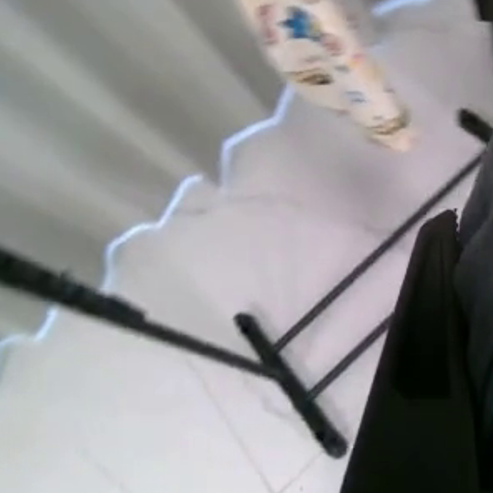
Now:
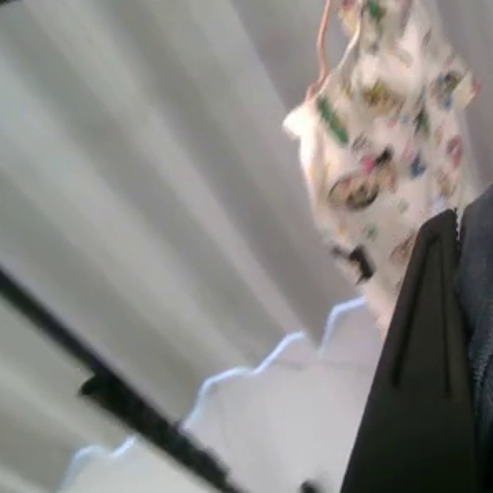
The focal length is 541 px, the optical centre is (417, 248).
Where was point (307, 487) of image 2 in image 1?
[241, 318]
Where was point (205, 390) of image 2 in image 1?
[112, 252]
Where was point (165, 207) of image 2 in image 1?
out of view
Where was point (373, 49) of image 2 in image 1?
out of view
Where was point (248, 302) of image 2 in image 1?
[128, 154]
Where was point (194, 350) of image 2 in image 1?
[86, 217]
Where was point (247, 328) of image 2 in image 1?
[137, 183]
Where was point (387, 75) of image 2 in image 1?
out of view
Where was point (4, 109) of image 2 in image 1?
out of view
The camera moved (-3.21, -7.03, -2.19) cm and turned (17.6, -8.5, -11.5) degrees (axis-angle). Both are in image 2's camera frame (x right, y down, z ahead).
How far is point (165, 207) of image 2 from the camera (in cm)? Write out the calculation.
Match in image 1: out of view, so can't triangulate
Depth by eye: about 115.1 cm
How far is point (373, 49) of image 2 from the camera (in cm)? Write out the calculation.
Match in image 1: out of view, so can't triangulate
Depth by eye: about 51.1 cm
